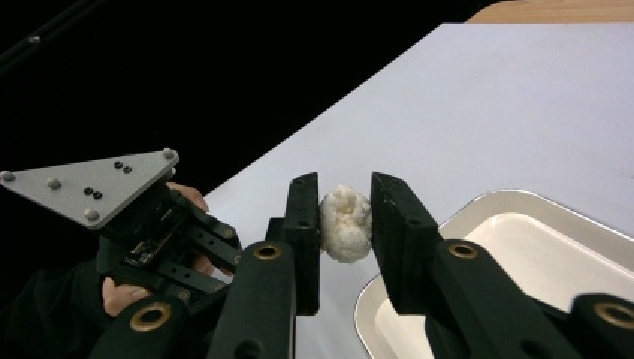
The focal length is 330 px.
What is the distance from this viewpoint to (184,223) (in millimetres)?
231

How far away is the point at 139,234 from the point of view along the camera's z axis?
212 mm

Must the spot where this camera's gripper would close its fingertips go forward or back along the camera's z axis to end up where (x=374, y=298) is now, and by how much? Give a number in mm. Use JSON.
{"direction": "forward", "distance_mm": 116}

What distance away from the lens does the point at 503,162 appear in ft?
0.884

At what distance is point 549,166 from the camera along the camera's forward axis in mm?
244

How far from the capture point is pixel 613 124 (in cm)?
24.0

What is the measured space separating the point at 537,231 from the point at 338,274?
0.148 meters

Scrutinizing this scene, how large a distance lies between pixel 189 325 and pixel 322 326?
8.07 inches

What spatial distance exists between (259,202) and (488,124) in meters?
0.277

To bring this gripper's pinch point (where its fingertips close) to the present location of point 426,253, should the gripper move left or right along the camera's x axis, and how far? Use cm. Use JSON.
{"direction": "right", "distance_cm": 1.7}

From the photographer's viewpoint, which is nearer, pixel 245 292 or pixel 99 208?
pixel 245 292

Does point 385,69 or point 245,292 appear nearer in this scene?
point 245,292

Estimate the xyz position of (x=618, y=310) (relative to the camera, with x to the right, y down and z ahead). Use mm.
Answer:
(54, 23, 58)

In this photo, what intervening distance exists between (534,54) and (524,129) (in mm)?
127

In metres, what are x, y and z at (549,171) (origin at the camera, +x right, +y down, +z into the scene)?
(0.175, -0.007, 0.241)

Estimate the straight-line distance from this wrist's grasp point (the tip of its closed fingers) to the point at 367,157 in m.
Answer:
0.268

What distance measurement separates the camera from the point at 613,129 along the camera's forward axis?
0.780 feet

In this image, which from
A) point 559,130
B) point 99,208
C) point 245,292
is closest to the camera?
point 245,292

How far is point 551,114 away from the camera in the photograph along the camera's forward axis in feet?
0.914

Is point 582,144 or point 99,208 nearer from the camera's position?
point 99,208

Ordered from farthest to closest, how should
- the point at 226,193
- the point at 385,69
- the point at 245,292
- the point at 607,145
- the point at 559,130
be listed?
the point at 385,69, the point at 226,193, the point at 559,130, the point at 607,145, the point at 245,292

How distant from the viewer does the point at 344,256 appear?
0.089 meters

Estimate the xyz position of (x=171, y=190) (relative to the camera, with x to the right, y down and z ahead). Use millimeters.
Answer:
(-108, 8, 241)

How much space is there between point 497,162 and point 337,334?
191mm

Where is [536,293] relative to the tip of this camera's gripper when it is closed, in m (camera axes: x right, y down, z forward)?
(0.119, 0.057, 0.074)

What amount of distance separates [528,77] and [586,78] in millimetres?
50

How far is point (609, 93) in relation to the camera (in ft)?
0.860
